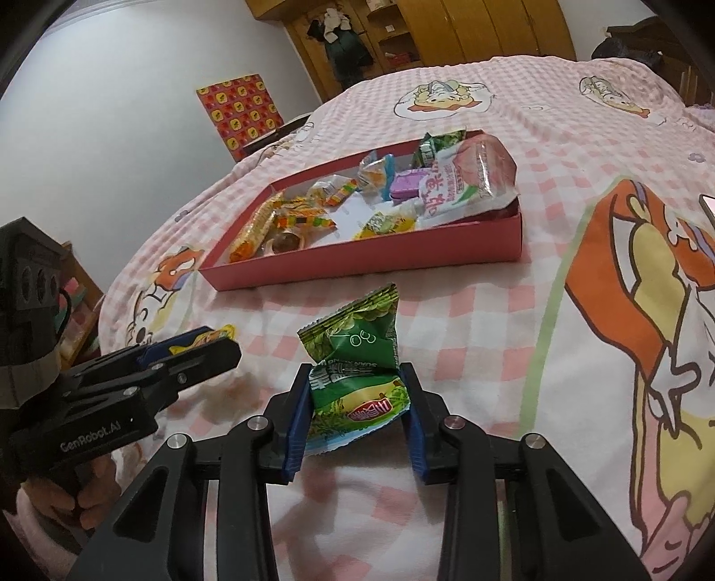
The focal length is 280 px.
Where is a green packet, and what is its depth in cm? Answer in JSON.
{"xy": [358, 390], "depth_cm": 10.0}
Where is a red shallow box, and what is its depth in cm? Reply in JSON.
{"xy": [490, 241], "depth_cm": 13.8}
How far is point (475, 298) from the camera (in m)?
0.14
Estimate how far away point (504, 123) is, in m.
0.34
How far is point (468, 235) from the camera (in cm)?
13.8
